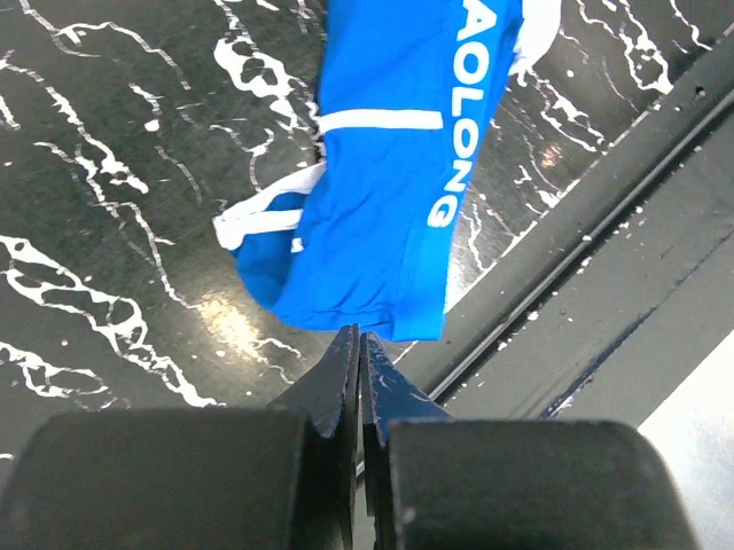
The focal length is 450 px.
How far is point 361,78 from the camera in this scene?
230 millimetres

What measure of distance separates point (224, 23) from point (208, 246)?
12.2 cm

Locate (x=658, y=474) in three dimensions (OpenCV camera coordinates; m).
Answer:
(0.021, 0.014, 0.031)

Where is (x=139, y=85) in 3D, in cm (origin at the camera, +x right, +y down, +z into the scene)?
(-12.3, -10.4, 23.7)

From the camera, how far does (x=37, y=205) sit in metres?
0.238

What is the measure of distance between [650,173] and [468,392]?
197mm

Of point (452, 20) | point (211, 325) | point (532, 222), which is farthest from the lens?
point (532, 222)

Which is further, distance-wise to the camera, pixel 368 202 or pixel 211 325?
pixel 211 325

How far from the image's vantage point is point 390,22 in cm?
22.8

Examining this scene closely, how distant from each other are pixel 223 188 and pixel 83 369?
0.430 ft

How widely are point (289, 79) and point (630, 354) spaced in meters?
0.282

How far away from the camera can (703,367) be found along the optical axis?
314 mm

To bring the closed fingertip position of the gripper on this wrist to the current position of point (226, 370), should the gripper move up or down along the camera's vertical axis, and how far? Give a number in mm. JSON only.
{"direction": "down", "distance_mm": 35}

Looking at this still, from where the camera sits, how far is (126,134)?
9.44 inches

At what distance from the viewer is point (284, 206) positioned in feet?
0.841

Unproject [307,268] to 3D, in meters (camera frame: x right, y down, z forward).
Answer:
(-0.032, -0.006, 0.236)

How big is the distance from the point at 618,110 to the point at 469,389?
0.202m

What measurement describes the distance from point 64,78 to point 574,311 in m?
0.327

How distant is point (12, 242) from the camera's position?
0.782 feet

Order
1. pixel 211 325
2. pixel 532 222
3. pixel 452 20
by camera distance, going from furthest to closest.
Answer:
1. pixel 532 222
2. pixel 211 325
3. pixel 452 20

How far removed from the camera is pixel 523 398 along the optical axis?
0.975 feet

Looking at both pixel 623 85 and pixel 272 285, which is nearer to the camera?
pixel 272 285

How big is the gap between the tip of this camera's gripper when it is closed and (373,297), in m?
0.102

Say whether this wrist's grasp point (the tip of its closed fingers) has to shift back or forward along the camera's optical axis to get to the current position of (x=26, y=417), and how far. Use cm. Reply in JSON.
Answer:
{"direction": "back", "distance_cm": 11.5}

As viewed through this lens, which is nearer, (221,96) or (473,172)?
(221,96)

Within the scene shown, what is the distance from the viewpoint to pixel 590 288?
29.5 centimetres

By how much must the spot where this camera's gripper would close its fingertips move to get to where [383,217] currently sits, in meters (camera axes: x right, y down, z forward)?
(0.010, -0.053, 0.092)
